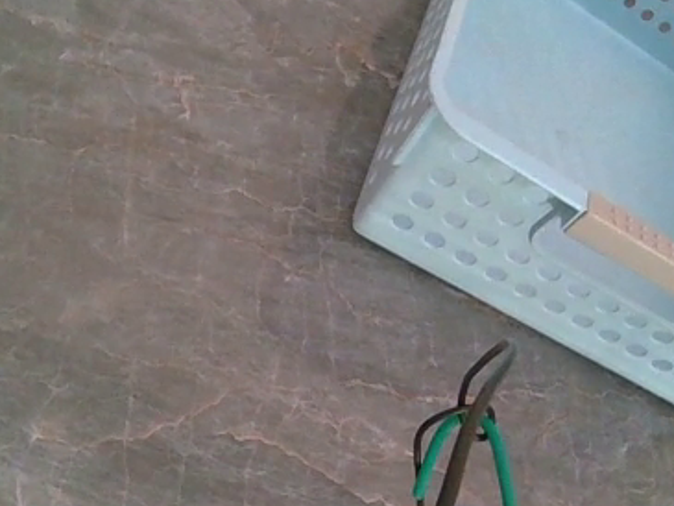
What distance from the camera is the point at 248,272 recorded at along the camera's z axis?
0.271 m

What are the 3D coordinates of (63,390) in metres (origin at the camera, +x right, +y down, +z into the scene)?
(-0.082, 0.042, 0.221)

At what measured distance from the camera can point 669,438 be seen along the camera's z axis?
1.044ft

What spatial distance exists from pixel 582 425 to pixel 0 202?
23.9cm

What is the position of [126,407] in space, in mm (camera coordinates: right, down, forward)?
(-65, 48, 227)

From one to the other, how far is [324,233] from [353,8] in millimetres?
144

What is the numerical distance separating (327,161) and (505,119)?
117mm

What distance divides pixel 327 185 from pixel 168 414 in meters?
0.123

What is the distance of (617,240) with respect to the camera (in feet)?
0.787

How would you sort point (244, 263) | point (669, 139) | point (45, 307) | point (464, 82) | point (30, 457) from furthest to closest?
point (669, 139), point (464, 82), point (244, 263), point (45, 307), point (30, 457)

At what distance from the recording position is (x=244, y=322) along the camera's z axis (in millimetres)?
260

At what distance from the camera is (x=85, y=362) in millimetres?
229

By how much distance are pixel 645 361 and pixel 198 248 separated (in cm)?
19.3

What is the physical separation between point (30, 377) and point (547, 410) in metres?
0.198

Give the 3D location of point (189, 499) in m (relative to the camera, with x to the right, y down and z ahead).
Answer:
(-0.045, 0.076, 0.219)

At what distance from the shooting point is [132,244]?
0.845ft

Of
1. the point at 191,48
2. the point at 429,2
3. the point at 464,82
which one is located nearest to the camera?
the point at 191,48

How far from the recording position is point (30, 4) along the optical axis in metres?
0.294

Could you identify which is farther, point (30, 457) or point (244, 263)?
point (244, 263)

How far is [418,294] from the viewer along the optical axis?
0.300 metres

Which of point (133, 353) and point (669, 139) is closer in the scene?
point (133, 353)

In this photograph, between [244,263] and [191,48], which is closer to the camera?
[244,263]

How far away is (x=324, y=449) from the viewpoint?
246 mm
